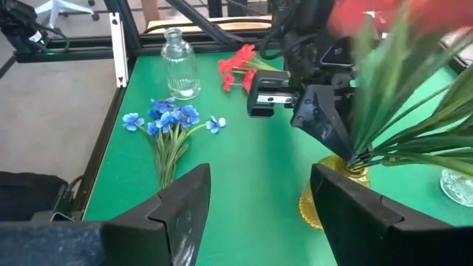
- TCP to the small yellow vase along tool axis: 11.5 cm
- lateral correction for the small yellow vase: right
